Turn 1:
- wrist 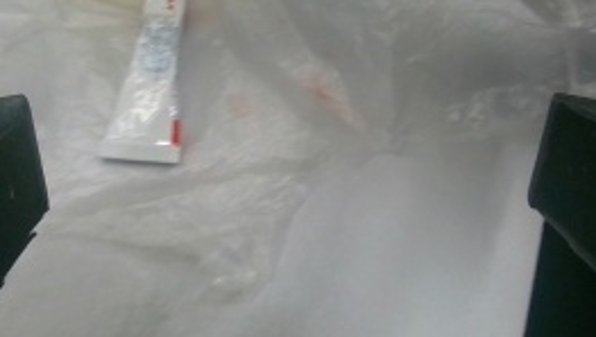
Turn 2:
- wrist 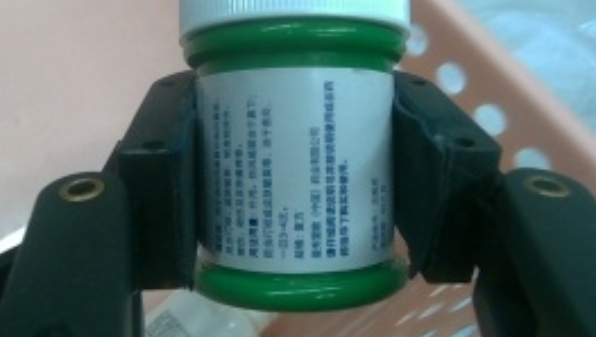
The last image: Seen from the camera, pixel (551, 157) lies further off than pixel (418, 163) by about 0.033 m.
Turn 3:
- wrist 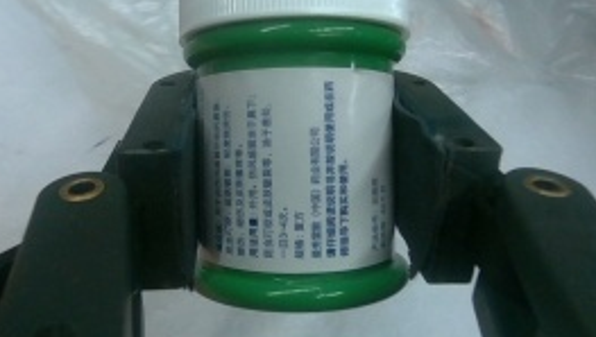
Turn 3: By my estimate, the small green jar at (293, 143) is 0.087 m from the camera.
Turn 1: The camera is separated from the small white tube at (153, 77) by 0.229 m.
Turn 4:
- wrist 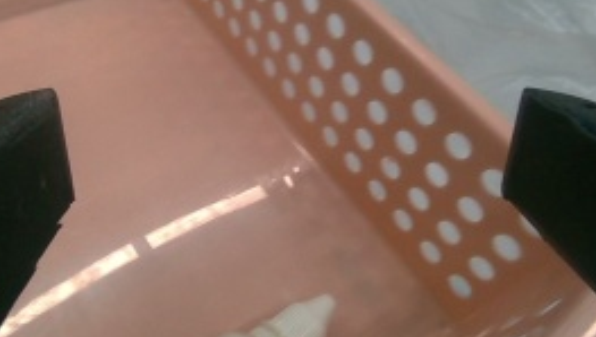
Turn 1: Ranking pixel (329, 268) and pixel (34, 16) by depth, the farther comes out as pixel (34, 16).
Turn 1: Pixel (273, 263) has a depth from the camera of 0.195 m.
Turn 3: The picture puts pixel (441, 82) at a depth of 0.254 m.
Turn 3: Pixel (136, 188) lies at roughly 0.077 m from the camera.
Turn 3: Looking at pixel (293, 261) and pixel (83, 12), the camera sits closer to pixel (293, 261).
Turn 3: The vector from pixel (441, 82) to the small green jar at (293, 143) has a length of 0.187 m.
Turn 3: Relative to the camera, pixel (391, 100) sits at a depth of 0.098 m.
